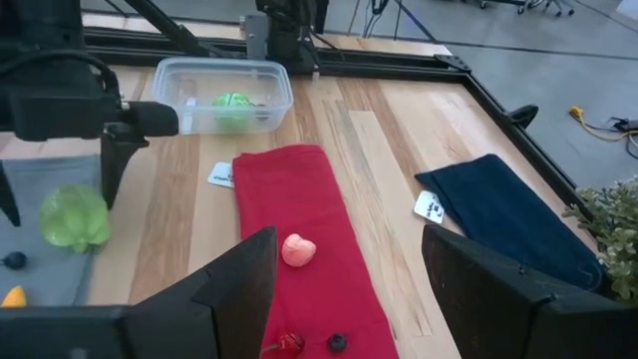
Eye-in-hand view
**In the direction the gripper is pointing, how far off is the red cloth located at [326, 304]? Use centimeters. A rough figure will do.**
The fingertips would draw even with the red cloth located at [326, 304] after a forward move of 14 cm.

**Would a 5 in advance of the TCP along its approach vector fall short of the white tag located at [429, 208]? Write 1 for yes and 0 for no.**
1

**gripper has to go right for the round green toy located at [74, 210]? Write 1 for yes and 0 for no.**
0

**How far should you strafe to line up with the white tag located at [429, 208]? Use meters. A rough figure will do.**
The TCP must translate sideways to align with the white tag located at [429, 208], by 0.12 m right.

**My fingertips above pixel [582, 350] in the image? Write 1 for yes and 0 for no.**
1.

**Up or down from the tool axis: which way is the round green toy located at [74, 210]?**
In the gripper's frame, pointing straight at the round green toy located at [74, 210] requires the gripper to move down.

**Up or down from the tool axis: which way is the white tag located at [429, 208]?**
For pointing at the white tag located at [429, 208], the required vertical shift in the tool frame is down.

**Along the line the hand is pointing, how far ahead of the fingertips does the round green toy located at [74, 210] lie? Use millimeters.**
Along where the gripper points, the separation between its tips and the round green toy located at [74, 210] is 163 mm.

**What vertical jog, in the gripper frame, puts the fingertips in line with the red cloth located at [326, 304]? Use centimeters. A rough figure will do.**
The up/down offset of the red cloth located at [326, 304] from the tool axis, in gripper coordinates, is 15 cm down.

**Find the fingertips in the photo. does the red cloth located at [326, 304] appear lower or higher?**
In the photo, the red cloth located at [326, 304] appears lower than the fingertips.

